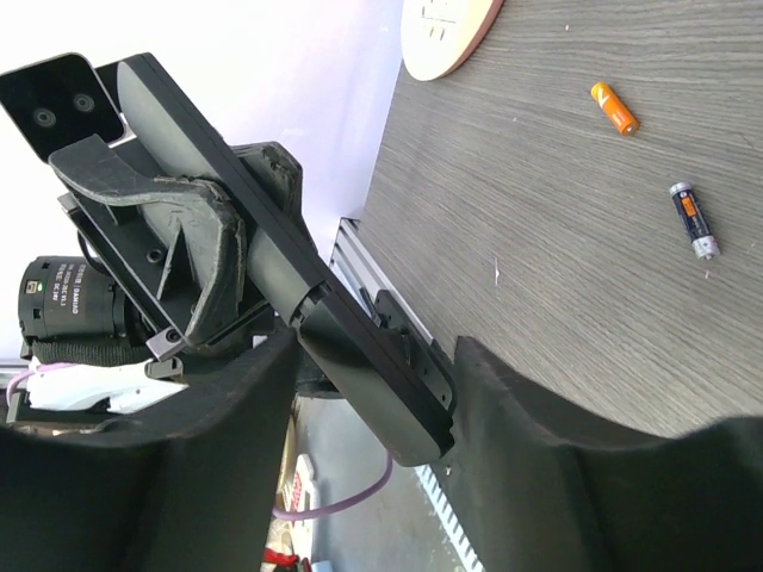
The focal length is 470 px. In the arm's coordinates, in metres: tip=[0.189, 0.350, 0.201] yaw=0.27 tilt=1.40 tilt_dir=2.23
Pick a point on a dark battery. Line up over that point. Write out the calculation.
Dark battery: pixel (687, 205)
Going straight down, the gripper lands at: (374, 341)
Offset right in the picture ≈ 0.002 m
Offset up in the picture ≈ 0.080 m
Picture right, in the arm's axes = (cos(yaw), sin(yaw)) = (cos(0.27), sin(0.27)) = (0.964, 0.267)
Picture up, in the arm's axes = (-sin(yaw), cos(yaw)) = (-0.267, 0.964)
Move = offset right × picture right + offset up × picture up = 0.002 × (0.964, 0.267) + 0.080 × (-0.267, 0.964) = (-0.019, 0.078) m
Target = tip + move = (0.189, 0.350) + (-0.019, 0.078) = (0.170, 0.428) m
Distance to move = √((-0.019)² + 0.078²) = 0.080 m
Lined up before moving (within 0.02 m)? 0.080 ≥ 0.02, so no
